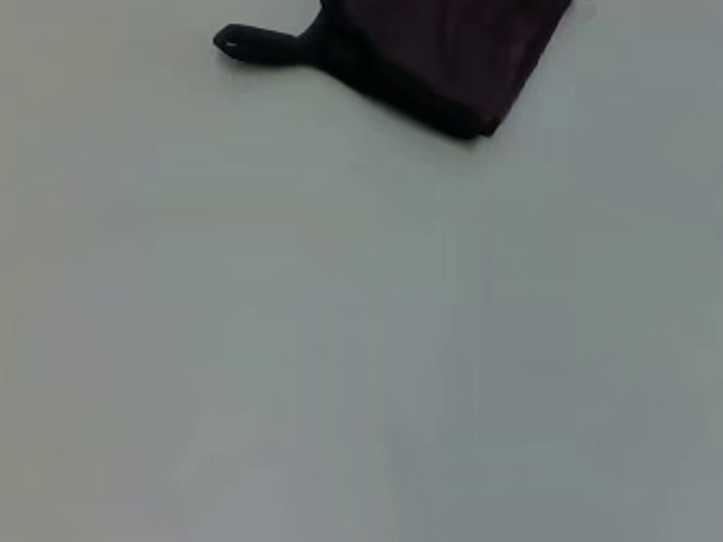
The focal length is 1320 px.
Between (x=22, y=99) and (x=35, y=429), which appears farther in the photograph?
(x=22, y=99)

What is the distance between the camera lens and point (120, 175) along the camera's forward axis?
577mm

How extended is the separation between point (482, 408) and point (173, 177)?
0.17 meters

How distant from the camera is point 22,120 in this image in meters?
0.59

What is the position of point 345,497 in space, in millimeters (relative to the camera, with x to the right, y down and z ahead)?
(-6, 85, 499)

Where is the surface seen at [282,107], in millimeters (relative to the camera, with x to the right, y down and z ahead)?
(-36, -74, 598)

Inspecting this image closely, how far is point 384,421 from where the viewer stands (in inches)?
20.33

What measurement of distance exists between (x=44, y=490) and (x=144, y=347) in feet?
0.23

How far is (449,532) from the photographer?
493mm

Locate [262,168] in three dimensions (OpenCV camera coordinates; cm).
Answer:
(-4.3, -4.5, 58.1)

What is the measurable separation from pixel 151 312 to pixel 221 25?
0.515 feet

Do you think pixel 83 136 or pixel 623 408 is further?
pixel 83 136

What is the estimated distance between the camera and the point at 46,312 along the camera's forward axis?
1.770ft

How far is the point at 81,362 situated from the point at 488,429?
0.532ft

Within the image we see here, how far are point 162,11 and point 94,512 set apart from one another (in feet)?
0.82

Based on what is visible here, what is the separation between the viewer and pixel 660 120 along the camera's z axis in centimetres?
60.0

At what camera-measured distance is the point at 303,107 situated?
23.58 inches

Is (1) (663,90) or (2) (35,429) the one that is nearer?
(2) (35,429)

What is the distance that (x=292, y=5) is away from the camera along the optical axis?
2.072 feet

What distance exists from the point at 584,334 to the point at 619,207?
67 millimetres

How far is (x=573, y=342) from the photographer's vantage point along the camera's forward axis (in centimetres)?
53.7
